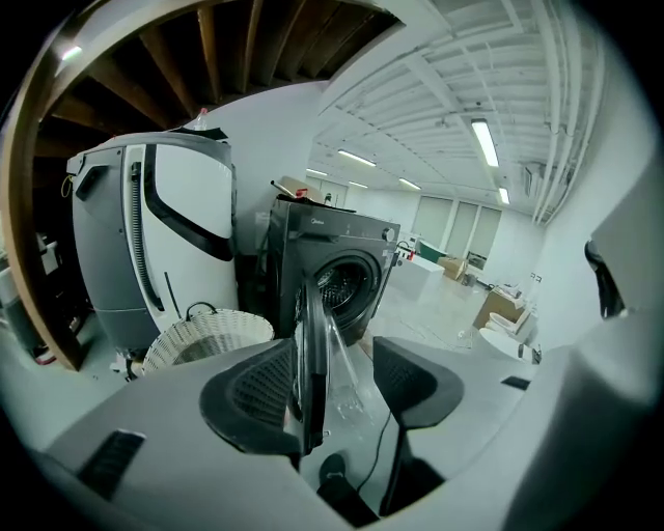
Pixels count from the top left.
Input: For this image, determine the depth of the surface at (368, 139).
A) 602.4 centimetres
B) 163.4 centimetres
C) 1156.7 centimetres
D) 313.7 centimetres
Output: D)
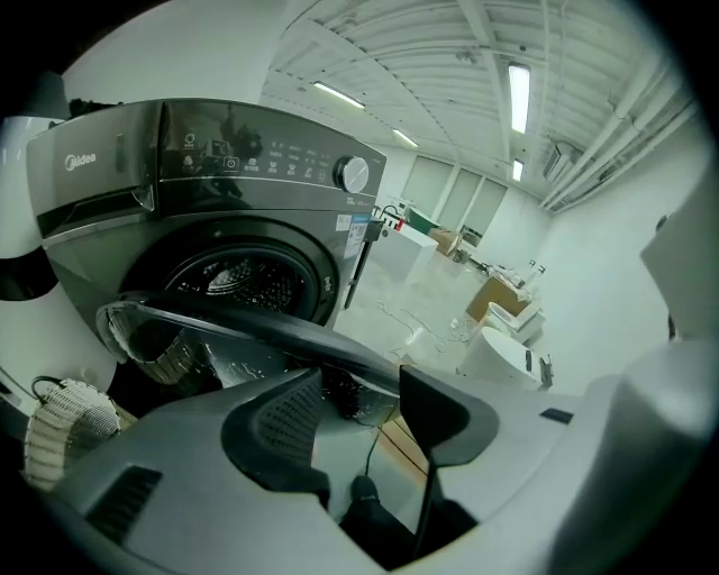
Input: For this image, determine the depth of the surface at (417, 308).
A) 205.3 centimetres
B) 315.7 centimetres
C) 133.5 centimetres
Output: A)
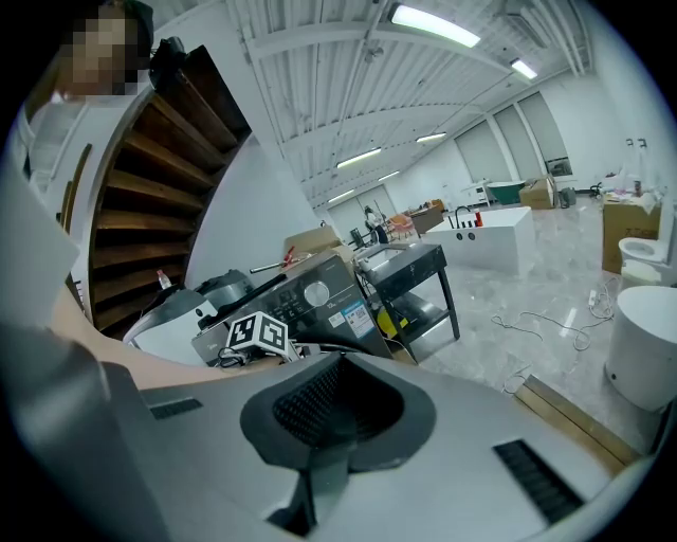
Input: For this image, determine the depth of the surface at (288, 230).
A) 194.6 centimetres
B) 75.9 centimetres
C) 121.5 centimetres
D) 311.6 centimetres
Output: A)
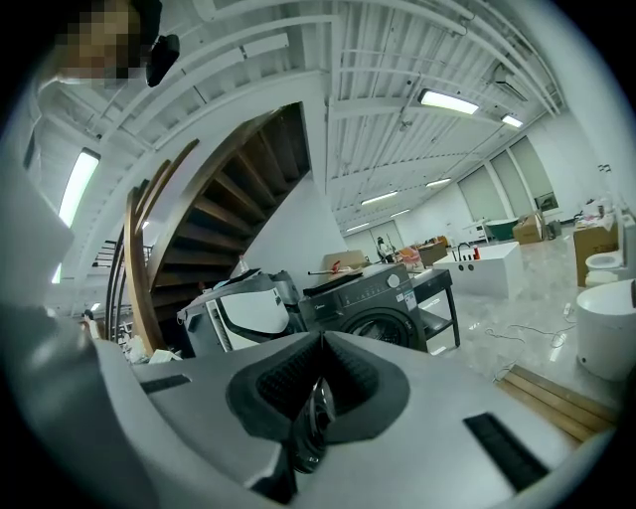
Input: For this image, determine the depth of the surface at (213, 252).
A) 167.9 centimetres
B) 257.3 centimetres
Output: A)
